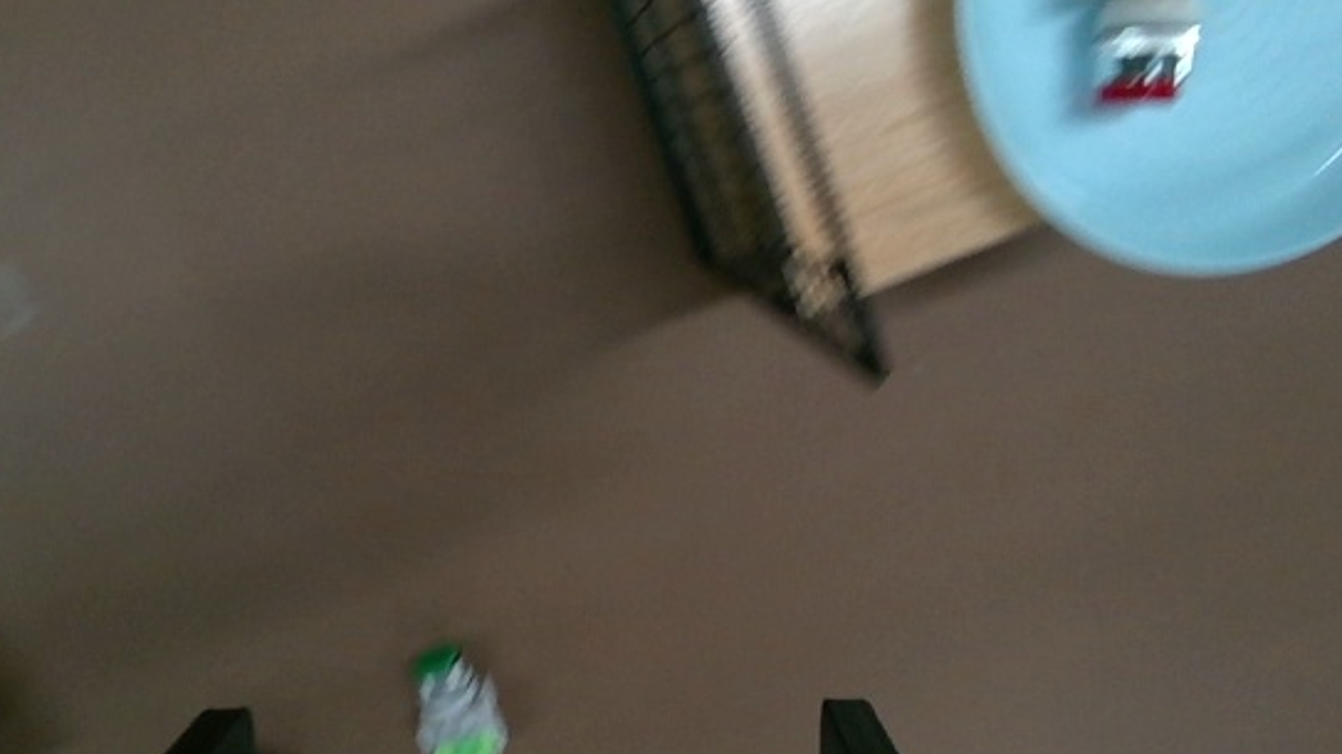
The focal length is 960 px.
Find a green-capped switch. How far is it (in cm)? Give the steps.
Position in the image: (460, 715)
Edges: (418, 724), (498, 699)
Apparent span = √((498 − 418)² + (724 − 699)²) = 84 px
Actual span ≈ 4.4 cm
Depth = focal length × actual span / apparent span = 960 × 4.4 / 84 = 50.3 cm
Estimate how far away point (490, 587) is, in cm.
51.1
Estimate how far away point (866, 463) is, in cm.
51.0
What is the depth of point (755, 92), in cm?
30.8
